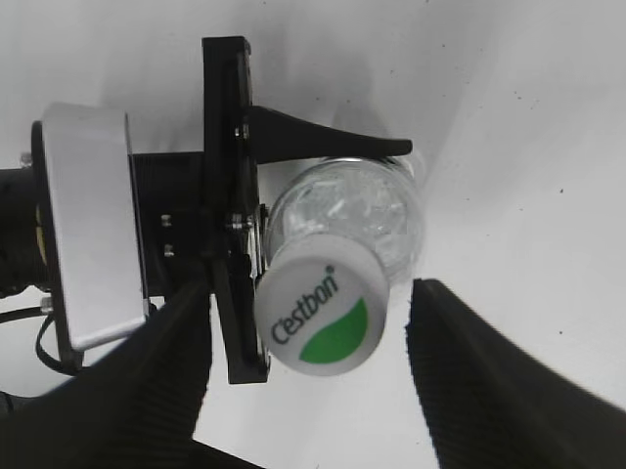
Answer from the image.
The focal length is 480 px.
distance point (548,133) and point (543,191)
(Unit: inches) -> They're about 1.2 in apart.
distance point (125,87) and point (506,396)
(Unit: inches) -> They're about 10.6 in apart.
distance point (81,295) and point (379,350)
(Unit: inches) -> They're about 7.7 in apart.
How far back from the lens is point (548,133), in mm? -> Somewhere near 243 mm.
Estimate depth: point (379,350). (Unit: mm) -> It's about 289 mm away.
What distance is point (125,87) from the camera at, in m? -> Looks like 0.280 m.
